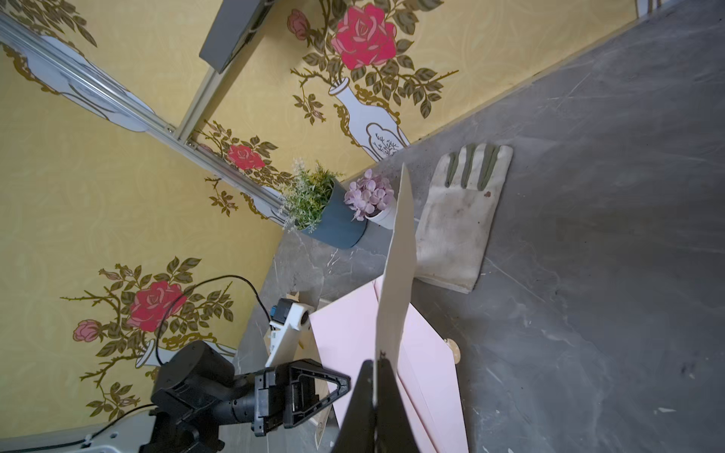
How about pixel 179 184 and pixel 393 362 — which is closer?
pixel 393 362

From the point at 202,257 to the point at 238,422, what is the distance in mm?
612

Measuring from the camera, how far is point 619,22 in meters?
0.384

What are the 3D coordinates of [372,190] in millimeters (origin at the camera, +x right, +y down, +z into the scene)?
(4, -66, 471)

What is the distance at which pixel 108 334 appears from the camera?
61.4 centimetres

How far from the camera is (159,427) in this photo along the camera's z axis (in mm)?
302

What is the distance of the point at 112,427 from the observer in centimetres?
29.5

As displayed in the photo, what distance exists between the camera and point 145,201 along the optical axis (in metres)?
0.705

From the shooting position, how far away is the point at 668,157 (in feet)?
0.913

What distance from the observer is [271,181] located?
0.904 meters

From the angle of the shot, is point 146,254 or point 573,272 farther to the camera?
point 146,254

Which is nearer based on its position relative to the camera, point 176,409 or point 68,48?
point 176,409

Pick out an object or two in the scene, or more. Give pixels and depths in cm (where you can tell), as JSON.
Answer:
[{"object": "envelope", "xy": [354, 344], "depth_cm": 31.8}, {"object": "letter paper", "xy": [399, 255]}]

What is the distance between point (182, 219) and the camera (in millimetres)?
763

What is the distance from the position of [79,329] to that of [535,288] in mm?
918

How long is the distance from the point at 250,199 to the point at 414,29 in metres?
0.734

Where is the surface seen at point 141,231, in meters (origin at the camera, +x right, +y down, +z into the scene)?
(-0.621, 0.007, 0.689)

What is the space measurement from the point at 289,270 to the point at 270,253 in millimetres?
238
